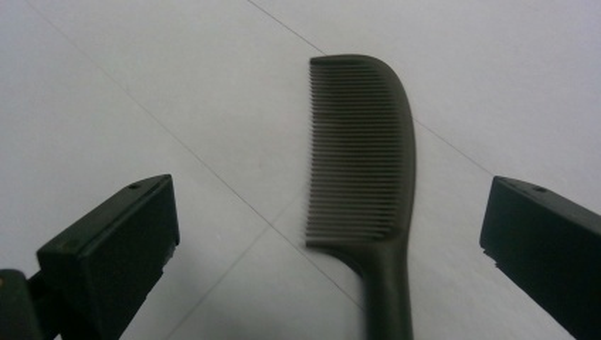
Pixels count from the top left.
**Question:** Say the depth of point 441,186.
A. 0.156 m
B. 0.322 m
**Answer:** A. 0.156 m

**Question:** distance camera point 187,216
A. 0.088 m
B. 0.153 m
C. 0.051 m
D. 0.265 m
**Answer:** B. 0.153 m

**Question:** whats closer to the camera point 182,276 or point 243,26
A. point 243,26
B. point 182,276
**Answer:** B. point 182,276

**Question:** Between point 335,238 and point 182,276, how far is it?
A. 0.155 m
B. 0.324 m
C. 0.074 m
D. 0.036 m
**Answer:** C. 0.074 m

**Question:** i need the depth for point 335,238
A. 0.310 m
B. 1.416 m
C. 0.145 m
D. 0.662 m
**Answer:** C. 0.145 m

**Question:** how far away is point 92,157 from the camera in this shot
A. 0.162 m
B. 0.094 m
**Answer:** A. 0.162 m

